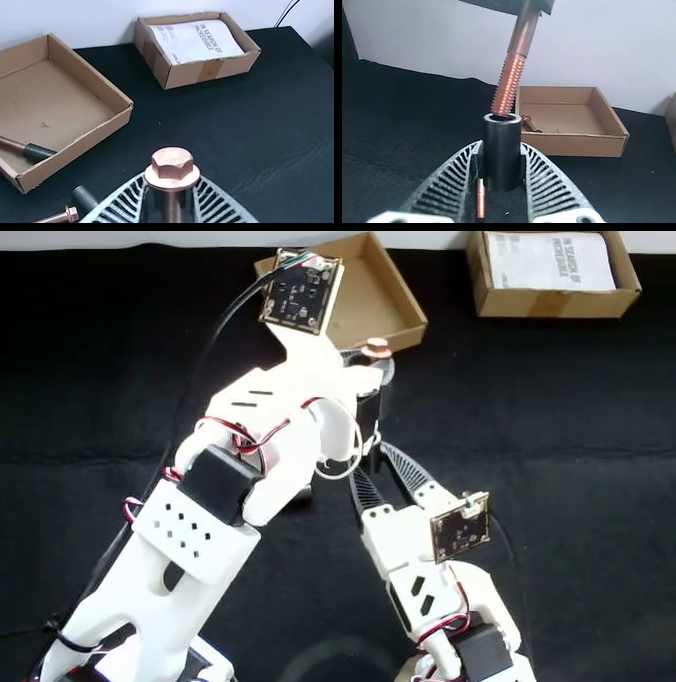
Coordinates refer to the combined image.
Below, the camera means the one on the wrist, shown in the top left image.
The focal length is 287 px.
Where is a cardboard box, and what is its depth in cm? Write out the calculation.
Location: (55, 108)
Endpoints: (4, 49), (79, 156)
Size in the image = sqrt((79 - 4)**2 + (156 - 49)**2) = 131 px
Physical size ~ 15.8 cm
Depth = focal length * physical size / size in the image = 287 * 15.8 / 131 = 34.6 cm
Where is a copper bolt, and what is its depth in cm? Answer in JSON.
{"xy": [171, 210], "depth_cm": 11.6}
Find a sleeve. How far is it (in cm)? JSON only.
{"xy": [84, 197], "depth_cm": 29.9}
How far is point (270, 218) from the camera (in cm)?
37.8
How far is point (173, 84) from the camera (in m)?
0.443
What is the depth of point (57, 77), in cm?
38.5
